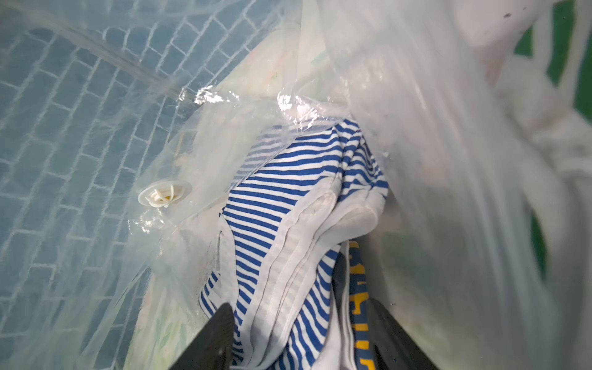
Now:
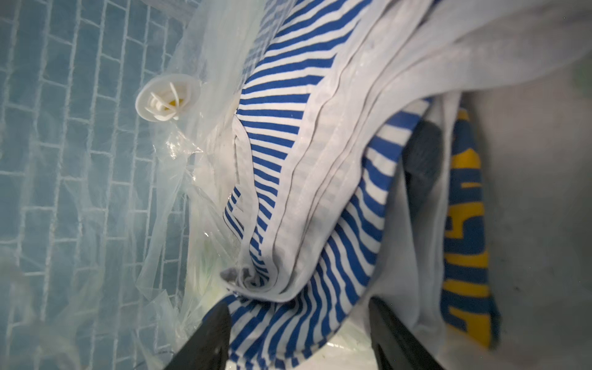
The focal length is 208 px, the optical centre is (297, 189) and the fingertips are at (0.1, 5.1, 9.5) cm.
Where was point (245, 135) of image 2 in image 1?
[230, 232]
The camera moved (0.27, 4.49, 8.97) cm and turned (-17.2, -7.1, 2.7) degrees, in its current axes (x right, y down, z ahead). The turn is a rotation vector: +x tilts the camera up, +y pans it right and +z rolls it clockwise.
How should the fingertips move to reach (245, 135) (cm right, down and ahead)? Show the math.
Match in image 1: (230, 232)
Lens distortion: small, but non-square pixels can throw off triangulation
Depth by eye ≈ 18.3 cm
Right of the camera ≈ -4.5 cm
Down from the camera ≈ -4.5 cm
Offset = (right, down, depth) − fingertips = (-4.5, -4.5, 18.3) − (0.1, 5.1, 9.5) = (-4.6, -9.6, 8.8) cm
Is that point where the fingertips would close? no
